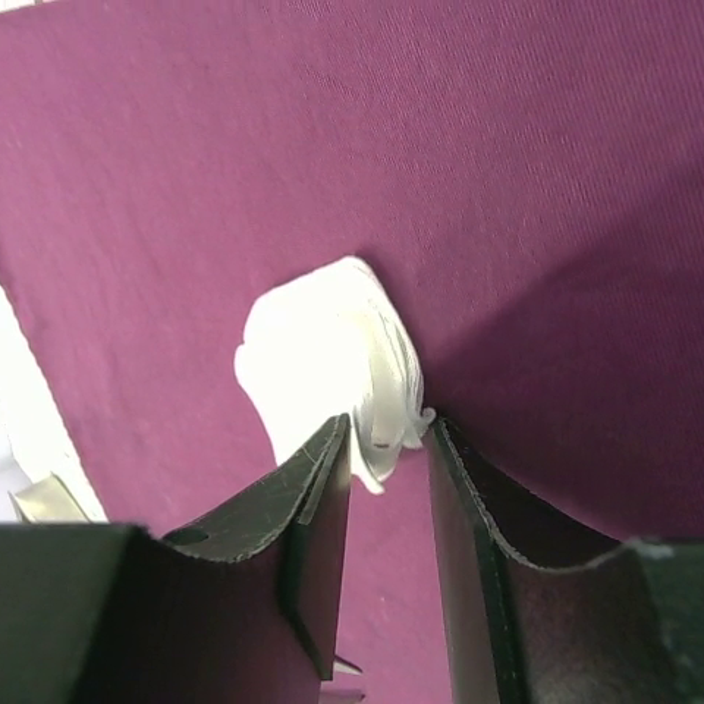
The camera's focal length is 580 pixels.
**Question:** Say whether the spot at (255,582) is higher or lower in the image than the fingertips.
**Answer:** lower

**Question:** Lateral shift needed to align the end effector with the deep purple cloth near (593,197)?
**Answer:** right by 3.4 cm

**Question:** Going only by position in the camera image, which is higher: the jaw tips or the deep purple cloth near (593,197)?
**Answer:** the deep purple cloth near (593,197)

